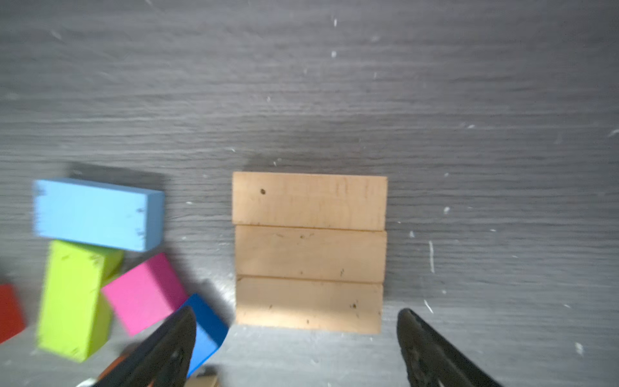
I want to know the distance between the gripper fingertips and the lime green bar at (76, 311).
Roughly 12.7cm.
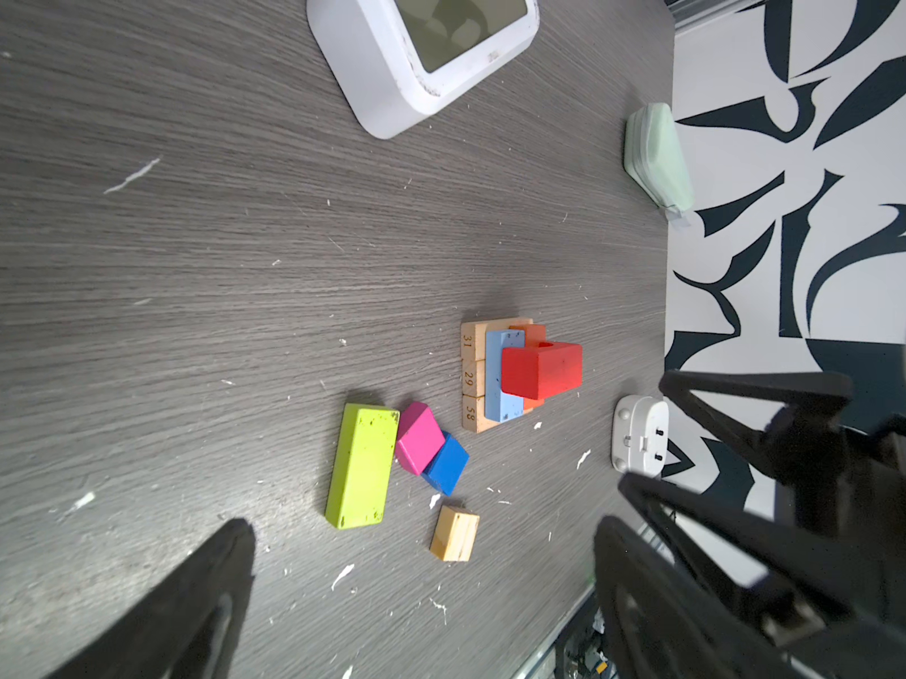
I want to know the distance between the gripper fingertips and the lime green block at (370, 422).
Roughly 11.9cm.
